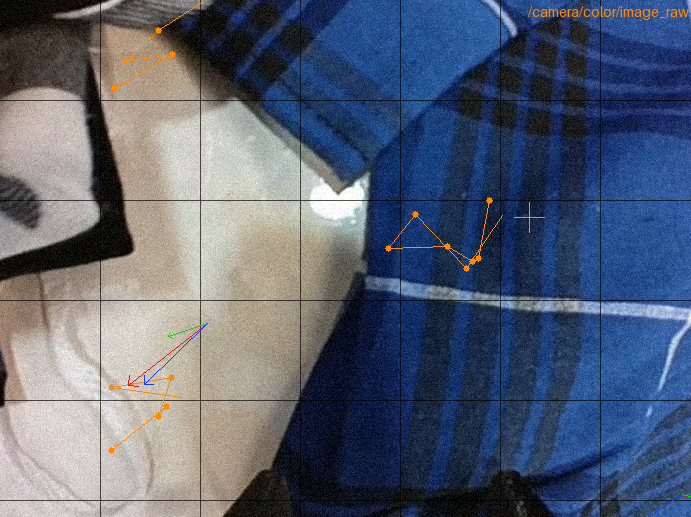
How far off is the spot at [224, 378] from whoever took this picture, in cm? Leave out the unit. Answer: 12.2
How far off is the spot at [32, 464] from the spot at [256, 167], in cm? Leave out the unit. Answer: 10.3
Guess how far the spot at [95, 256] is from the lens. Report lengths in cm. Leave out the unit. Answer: 9.5
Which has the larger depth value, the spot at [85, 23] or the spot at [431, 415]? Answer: spot at [431, 415]
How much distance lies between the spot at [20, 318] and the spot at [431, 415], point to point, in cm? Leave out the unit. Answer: 10.5
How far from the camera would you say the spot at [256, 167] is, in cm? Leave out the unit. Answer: 12.2
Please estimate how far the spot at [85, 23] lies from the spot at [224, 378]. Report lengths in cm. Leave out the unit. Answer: 8.4
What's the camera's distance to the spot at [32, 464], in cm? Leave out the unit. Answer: 12.0
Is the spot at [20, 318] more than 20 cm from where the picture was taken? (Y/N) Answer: N
